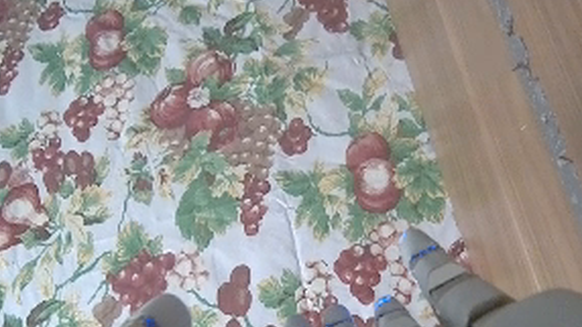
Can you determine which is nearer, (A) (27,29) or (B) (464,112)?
(B) (464,112)

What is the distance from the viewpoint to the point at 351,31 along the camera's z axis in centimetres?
62.1

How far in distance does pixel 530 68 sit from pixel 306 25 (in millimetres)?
407

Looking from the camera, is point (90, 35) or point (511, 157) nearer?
point (511, 157)

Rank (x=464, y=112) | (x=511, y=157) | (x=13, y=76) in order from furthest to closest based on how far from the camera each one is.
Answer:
(x=13, y=76)
(x=464, y=112)
(x=511, y=157)

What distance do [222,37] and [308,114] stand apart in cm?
16.4

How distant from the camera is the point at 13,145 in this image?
25.48 inches

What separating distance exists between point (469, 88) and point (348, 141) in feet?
0.660

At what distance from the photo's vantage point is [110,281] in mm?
538

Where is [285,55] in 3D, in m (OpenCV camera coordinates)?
(-0.003, -0.123, 0.625)

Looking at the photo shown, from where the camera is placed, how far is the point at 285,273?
0.504 meters

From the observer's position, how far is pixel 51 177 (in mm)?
614

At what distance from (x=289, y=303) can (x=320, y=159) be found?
0.164 meters

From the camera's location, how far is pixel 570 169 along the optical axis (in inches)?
9.36

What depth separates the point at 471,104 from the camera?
0.376 m

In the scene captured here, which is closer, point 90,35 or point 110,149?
point 110,149

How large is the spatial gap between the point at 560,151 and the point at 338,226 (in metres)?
0.296

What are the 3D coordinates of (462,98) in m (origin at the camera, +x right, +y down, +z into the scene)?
(0.148, -0.049, 0.392)

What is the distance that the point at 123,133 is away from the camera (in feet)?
2.040

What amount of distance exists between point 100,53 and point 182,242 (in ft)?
0.960

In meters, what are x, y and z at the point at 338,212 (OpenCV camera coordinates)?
(0.057, 0.054, 0.523)

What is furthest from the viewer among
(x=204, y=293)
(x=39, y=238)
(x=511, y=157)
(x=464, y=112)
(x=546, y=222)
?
(x=39, y=238)

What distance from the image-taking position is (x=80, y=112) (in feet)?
2.128
